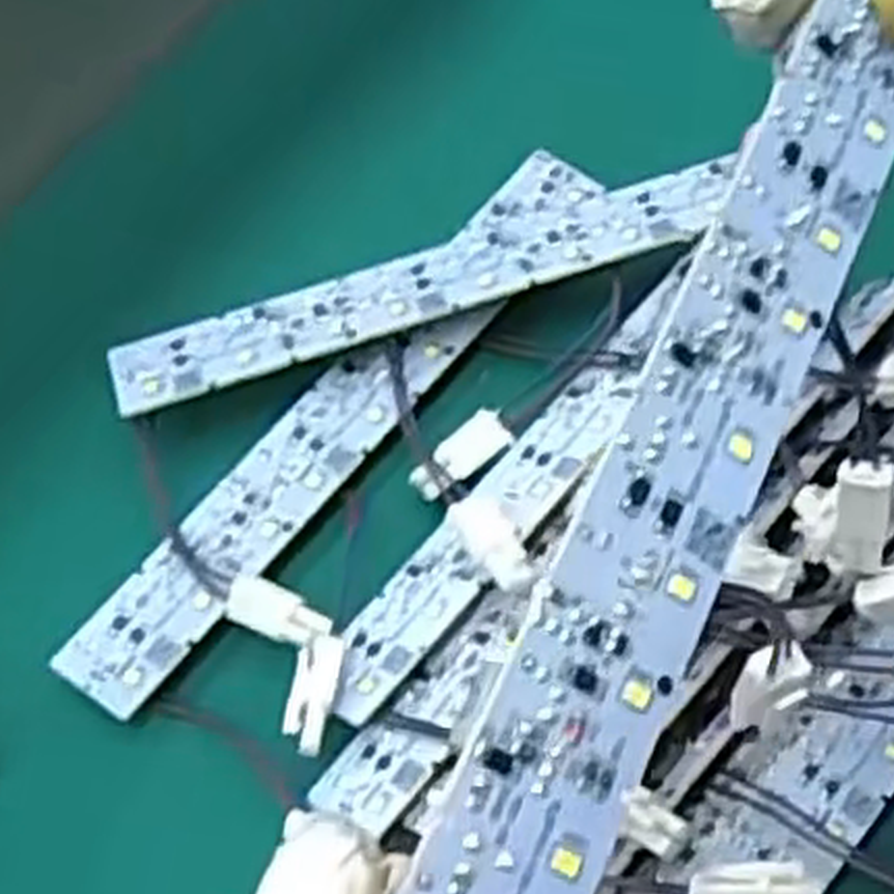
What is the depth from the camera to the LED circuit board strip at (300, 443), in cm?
35.1
